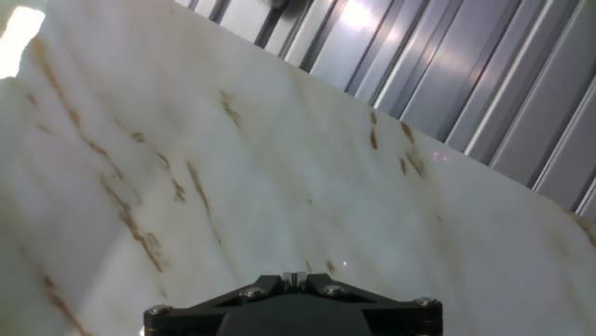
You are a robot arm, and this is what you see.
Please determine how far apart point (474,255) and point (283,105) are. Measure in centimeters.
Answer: 19.2 centimeters
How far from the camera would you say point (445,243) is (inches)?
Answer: 13.2 inches
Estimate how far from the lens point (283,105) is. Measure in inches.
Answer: 13.1 inches
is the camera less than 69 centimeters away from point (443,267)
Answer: yes
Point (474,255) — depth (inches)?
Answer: 13.2 inches
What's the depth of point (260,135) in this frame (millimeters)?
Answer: 336 millimeters
